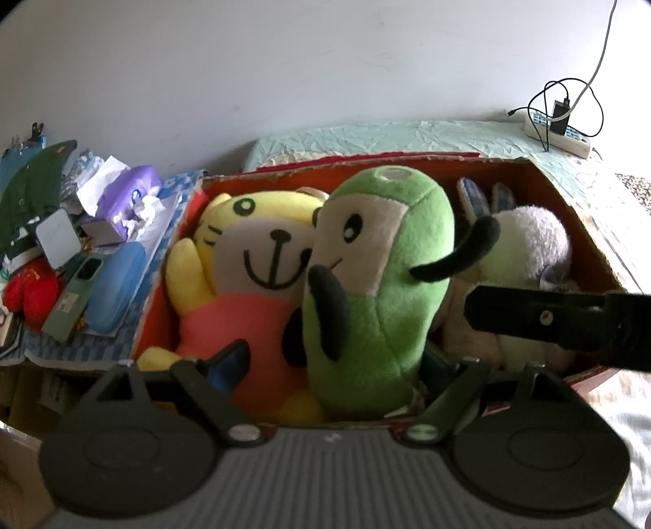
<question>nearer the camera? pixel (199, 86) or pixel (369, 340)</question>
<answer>pixel (369, 340)</answer>
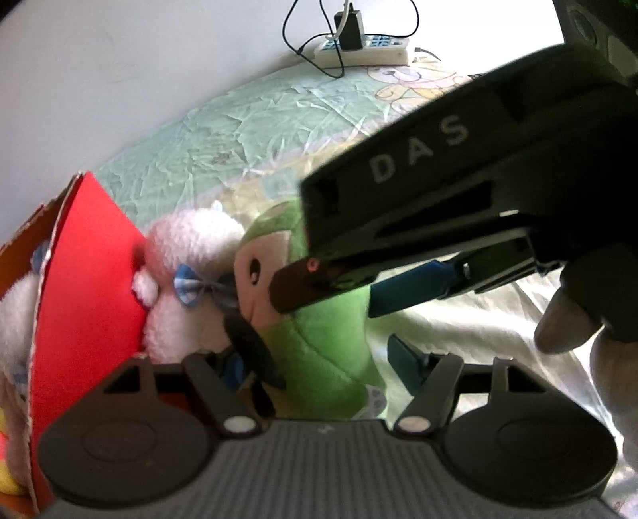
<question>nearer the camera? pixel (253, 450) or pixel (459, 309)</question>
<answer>pixel (253, 450)</answer>
